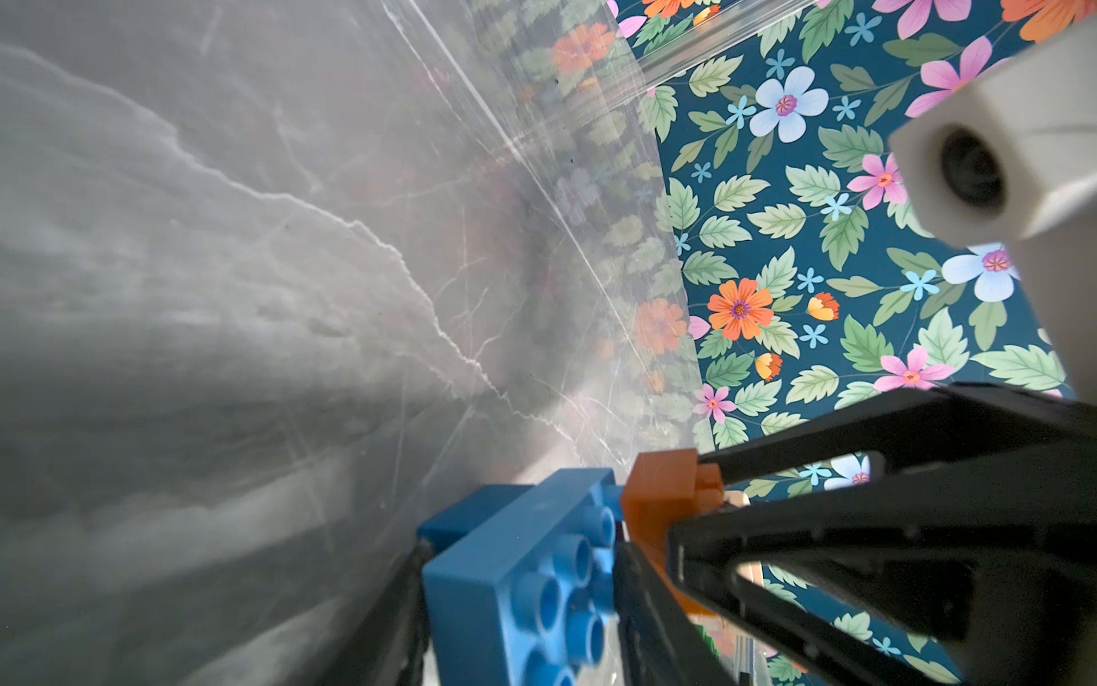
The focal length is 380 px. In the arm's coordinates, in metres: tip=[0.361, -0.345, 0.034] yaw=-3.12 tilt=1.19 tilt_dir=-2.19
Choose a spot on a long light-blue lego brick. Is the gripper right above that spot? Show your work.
Long light-blue lego brick: pixel (521, 570)
Going straight down, the gripper lands at: (530, 562)
Error right in the picture ≈ -0.025 m
Error up in the picture ≈ 0.003 m
Picture right, in the arm's axes = (cos(yaw), sin(yaw)) = (cos(-3.12), sin(-3.12)) = (-1.000, -0.022)
Picture up, in the arm's axes = (-sin(yaw), cos(yaw)) = (0.022, -1.000)
Move = error right × picture right + error up × picture up = -0.025 × (-1.000, -0.022) + 0.003 × (0.022, -1.000) = (0.025, -0.002) m
New position = tip + move = (0.361, -0.345) + (0.025, -0.002) = (0.386, -0.347) m
Length of the move = √(0.025² + (-0.002)²) = 0.025 m
Lined up (within 0.02 m)? 0.025 ≥ 0.02, so no
